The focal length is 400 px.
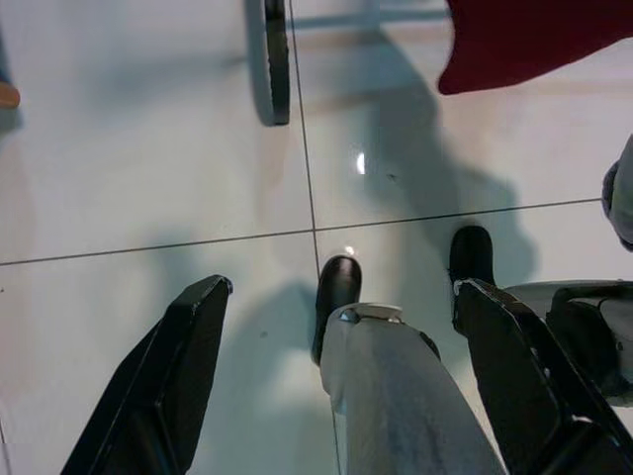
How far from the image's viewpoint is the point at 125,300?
2.053ft

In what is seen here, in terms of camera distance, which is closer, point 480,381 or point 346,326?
point 480,381

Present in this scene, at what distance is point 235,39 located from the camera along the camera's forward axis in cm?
60.4

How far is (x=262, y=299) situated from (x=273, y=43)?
0.37 metres

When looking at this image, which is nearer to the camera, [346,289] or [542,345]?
[542,345]

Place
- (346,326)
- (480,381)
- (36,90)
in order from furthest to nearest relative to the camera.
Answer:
(36,90) → (346,326) → (480,381)

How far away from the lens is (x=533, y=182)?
2.143 ft

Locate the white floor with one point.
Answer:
[149, 148]

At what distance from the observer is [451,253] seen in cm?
64.8

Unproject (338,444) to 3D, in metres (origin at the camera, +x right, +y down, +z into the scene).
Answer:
(0.036, 0.350, 0.660)

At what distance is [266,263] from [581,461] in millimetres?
582

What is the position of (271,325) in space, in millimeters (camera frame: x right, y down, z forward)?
(-74, 145, 642)

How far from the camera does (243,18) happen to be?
0.60m

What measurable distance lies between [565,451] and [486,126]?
653 mm

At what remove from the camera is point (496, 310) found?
9.3 centimetres

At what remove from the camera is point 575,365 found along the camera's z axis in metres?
0.07

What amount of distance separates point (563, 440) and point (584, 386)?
1.1 centimetres

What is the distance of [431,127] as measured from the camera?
63.6cm
